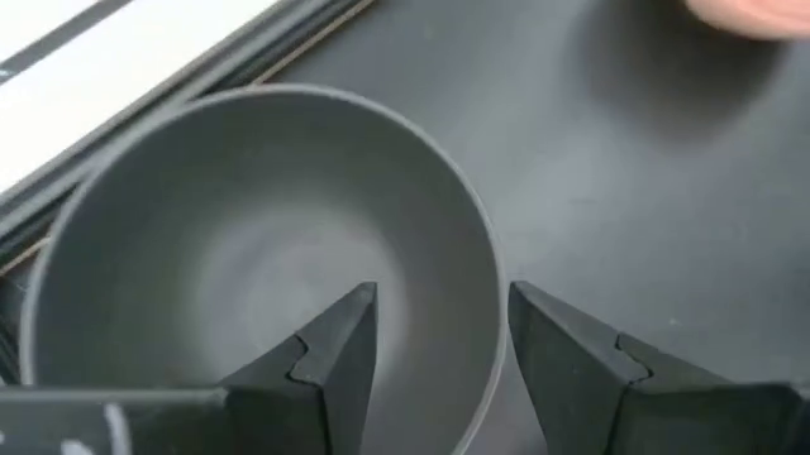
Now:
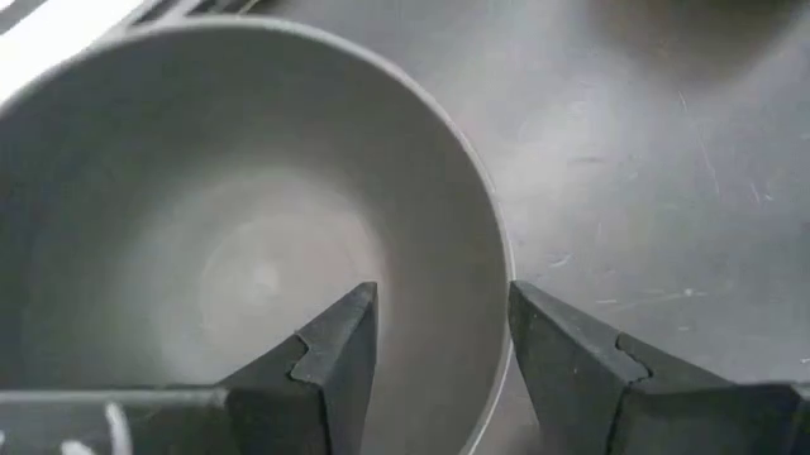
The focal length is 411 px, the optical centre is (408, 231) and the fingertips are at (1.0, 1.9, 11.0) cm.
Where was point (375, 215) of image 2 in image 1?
[393, 241]
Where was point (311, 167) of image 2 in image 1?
[340, 197]
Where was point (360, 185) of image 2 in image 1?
[376, 214]
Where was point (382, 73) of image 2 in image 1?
[396, 126]
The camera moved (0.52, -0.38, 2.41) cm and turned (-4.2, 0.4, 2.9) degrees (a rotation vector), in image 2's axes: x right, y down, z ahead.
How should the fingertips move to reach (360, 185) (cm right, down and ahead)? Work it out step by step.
Match in image 1: (376, 214)
Lens distortion: small, but there's too little parallax to triangulate reliably
Depth by eye ≈ 15.5 cm
Right of the camera = (x − centre x) × depth ÷ focal length = (360 − 408) × 15.5 ÷ 411 = -1.8 cm
Down from the camera = (y − centre y) × depth ÷ focal length = (185 − 231) × 15.5 ÷ 411 = -1.7 cm
Offset = (right, down, depth) − fingertips = (-1.8, -1.7, 15.5) − (1.0, 1.9, 11.0) = (-2.8, -3.6, 4.5) cm
Between the fingers? no
